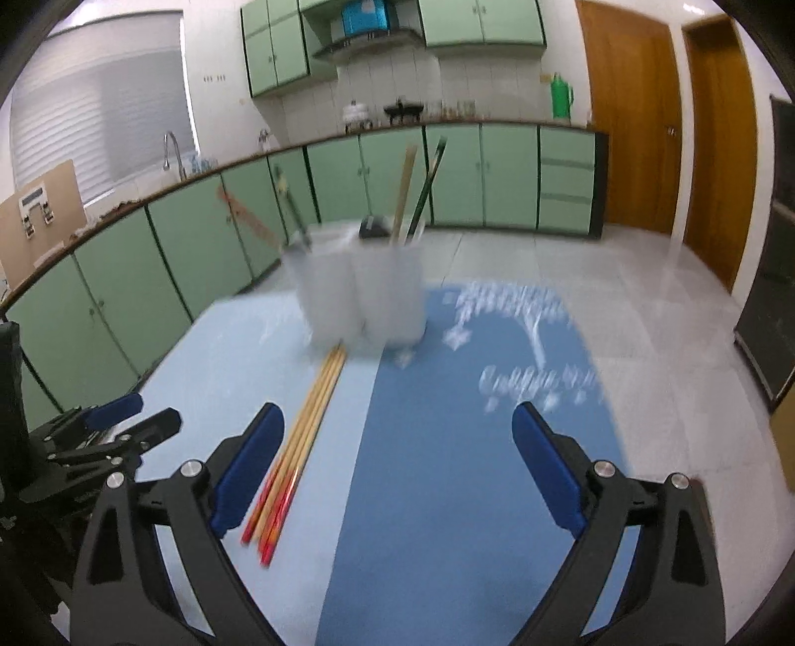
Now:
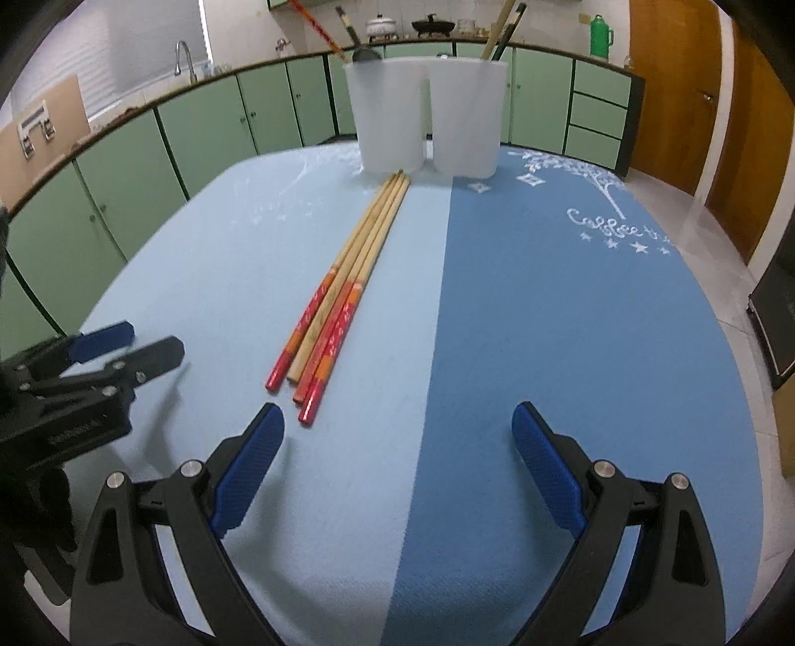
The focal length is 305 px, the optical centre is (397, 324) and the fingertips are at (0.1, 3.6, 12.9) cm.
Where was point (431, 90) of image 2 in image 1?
[356, 277]
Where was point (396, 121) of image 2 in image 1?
[330, 301]
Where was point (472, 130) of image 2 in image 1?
[395, 304]
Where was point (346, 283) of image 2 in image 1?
[287, 473]
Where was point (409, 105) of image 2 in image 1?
[339, 287]
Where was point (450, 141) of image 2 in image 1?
[378, 315]
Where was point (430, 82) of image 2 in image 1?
[354, 270]
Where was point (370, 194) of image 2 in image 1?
[314, 371]
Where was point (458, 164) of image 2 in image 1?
[388, 332]
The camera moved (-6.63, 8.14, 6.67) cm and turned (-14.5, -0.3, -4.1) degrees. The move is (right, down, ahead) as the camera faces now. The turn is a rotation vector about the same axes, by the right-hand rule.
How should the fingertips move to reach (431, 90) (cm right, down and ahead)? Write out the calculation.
Match in image 1: (356, 277)
Lens distortion: too large to triangulate
Depth ≈ 21.1 cm
Right of the camera ≈ 2.9 cm
Down from the camera ≈ -20.8 cm
Offset = (right, down, depth) − fingertips = (2.9, -20.8, 21.1) − (0.1, 3.6, 12.9) = (2.8, -24.4, 8.2) cm
Between the fingers? no
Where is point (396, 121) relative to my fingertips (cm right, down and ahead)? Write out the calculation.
Match in image 1: (330, 301)
Lens distortion: too large to triangulate
Depth ≈ 24.2 cm
Right of the camera ≈ -0.2 cm
Down from the camera ≈ -19.2 cm
Offset = (right, down, depth) − fingertips = (-0.2, -19.2, 24.2) − (0.1, 3.6, 12.9) = (-0.3, -22.8, 11.3) cm
Between the fingers? no
